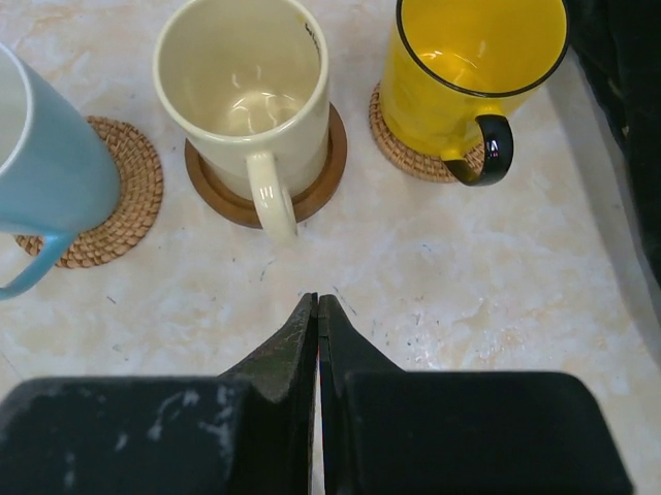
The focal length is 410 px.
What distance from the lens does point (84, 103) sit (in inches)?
11.25

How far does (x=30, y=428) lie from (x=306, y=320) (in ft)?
0.288

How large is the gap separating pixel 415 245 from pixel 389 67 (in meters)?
0.113

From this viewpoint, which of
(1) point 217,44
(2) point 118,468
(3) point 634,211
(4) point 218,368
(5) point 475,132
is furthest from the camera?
(3) point 634,211

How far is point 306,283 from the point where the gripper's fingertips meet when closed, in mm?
118

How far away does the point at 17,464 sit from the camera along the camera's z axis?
29 mm

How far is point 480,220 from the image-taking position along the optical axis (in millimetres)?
277

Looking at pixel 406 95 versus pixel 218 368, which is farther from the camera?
pixel 218 368

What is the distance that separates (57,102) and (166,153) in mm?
92

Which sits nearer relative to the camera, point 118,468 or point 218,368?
point 118,468

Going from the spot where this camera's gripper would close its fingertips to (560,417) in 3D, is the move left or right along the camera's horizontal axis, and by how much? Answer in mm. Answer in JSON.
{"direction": "right", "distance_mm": 22}

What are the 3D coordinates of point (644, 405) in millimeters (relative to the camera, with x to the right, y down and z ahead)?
(202, 100, 257)

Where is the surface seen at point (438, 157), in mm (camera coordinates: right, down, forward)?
(74, -64, 277)

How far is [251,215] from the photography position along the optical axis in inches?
10.36

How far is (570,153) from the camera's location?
0.944 ft

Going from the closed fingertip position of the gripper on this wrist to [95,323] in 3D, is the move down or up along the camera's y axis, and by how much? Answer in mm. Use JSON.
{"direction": "down", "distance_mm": 27}

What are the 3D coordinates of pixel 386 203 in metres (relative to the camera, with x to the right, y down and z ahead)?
(0.039, -0.032, 0.277)

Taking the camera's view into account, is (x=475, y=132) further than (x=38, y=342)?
No

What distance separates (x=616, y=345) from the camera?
0.264 meters

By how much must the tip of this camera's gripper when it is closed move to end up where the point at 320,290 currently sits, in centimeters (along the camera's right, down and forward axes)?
(-0.3, 0.6, 11.7)

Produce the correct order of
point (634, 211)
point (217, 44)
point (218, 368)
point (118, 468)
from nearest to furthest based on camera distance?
point (118, 468) → point (217, 44) → point (218, 368) → point (634, 211)

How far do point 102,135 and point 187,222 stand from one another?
0.085m

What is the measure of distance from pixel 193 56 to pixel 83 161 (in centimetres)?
8.0

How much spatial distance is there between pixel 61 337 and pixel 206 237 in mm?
111

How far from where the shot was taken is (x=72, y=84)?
28.8 centimetres

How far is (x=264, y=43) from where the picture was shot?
218 mm

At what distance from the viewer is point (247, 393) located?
0.112ft
